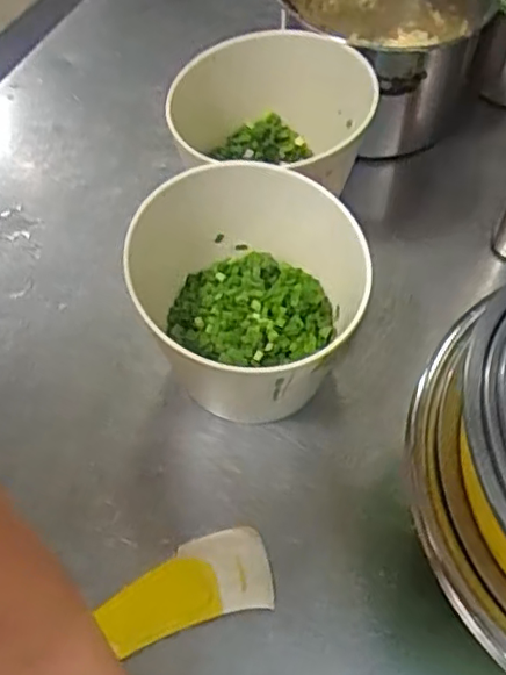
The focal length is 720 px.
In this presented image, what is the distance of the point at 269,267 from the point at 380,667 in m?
0.263

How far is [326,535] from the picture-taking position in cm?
44.2

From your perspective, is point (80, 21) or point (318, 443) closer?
point (318, 443)

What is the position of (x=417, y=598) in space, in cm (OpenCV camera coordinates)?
(9.9, 15.7, 41.8)

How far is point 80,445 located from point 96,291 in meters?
0.127

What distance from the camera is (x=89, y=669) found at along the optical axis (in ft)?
1.020

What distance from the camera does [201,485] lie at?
1.507ft

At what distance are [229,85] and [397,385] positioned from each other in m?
0.262

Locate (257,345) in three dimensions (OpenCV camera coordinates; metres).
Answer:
(0.003, 0.006, 0.473)

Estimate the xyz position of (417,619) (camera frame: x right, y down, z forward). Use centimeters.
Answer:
(9.7, 16.7, 41.1)

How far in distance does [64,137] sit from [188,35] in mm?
156

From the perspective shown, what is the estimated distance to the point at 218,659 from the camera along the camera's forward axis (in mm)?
399

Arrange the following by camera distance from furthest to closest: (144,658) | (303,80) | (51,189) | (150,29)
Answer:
(150,29)
(51,189)
(303,80)
(144,658)

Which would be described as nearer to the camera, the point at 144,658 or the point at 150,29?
the point at 144,658

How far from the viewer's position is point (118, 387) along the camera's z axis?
0.497 meters

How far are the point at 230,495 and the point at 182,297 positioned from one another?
13.6 centimetres

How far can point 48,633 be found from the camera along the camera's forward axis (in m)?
0.297

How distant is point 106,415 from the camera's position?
19.12 inches

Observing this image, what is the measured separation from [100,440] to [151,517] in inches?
2.55

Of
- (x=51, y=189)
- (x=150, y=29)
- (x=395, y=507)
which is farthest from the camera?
(x=150, y=29)

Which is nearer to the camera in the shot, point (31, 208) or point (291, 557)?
point (291, 557)

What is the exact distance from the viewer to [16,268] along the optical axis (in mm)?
551

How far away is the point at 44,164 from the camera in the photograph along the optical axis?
60.7cm
